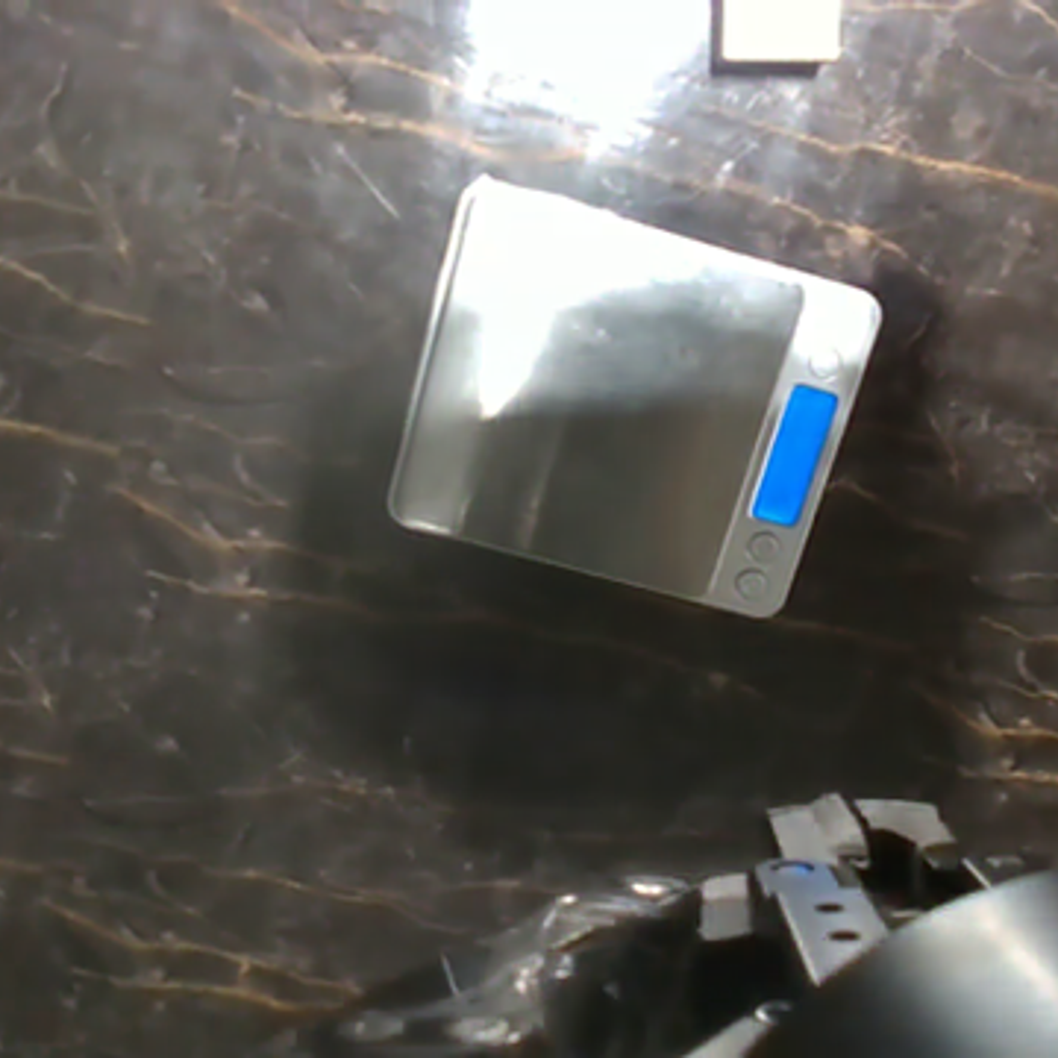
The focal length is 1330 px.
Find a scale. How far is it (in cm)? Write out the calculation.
Pixel: (633, 395)
Endpoints: (423, 346), (835, 454)
Span in the image = √((835 - 423)² + (454 - 346)²) = 426 px
Actual span ≈ 12.9 cm
Depth = focal length · actual span / span in the image = 1330 · 12.9 / 426 = 40.3 cm
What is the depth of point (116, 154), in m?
0.378
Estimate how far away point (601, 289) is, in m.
0.391
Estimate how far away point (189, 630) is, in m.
0.421
